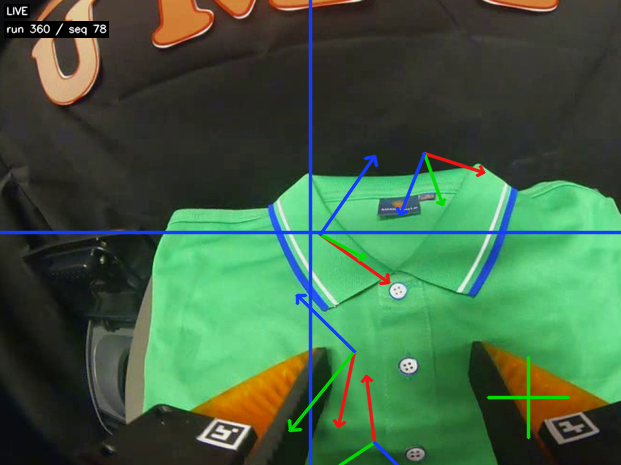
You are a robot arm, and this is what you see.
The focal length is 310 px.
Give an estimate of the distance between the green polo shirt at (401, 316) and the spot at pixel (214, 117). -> The actual distance between the green polo shirt at (401, 316) and the spot at pixel (214, 117) is close to 0.555 m.
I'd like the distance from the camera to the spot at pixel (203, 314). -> In this image, the depth of the spot at pixel (203, 314) is roughly 0.186 m.
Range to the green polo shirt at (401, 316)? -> The distance from the camera to the green polo shirt at (401, 316) comes out to 0.152 m.
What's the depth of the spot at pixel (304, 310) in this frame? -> In camera coordinates, the spot at pixel (304, 310) has a depth of 0.172 m.
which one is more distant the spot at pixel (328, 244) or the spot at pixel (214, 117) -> Comparing how far the spot at pixel (328, 244) and the spot at pixel (214, 117) are from the camera, the farther is the spot at pixel (214, 117).
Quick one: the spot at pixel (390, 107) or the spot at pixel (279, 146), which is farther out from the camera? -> Between the spot at pixel (390, 107) and the spot at pixel (279, 146), the one that lies farther from the camera is the spot at pixel (279, 146).
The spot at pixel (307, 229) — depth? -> In camera coordinates, the spot at pixel (307, 229) has a depth of 0.202 m.
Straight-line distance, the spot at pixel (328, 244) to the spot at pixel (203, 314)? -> Taking depth into account, the spot at pixel (328, 244) and the spot at pixel (203, 314) are 0.100 m apart.
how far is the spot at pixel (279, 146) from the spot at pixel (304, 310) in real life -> The actual distance between the spot at pixel (304, 310) and the spot at pixel (279, 146) is close to 0.498 m.
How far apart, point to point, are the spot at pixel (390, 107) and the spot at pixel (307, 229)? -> The distance separating the spot at pixel (390, 107) and the spot at pixel (307, 229) is roughly 0.432 m.
